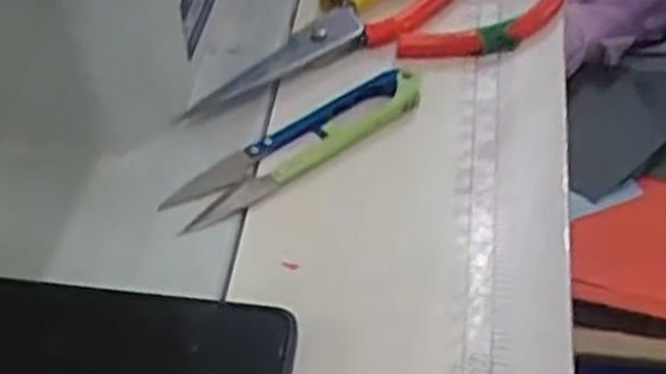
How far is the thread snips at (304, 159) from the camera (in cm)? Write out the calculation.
Opposite edges: (161, 211), (407, 70)
Actual size ≈ 11.7 cm
Size in the image = √((407 − 161)² + (211 − 70)²) = 284 px
Focal length ≈ 890 px
Depth = focal length × actual size ÷ size in the image = 890 × 11.7 ÷ 284 = 36.7 cm
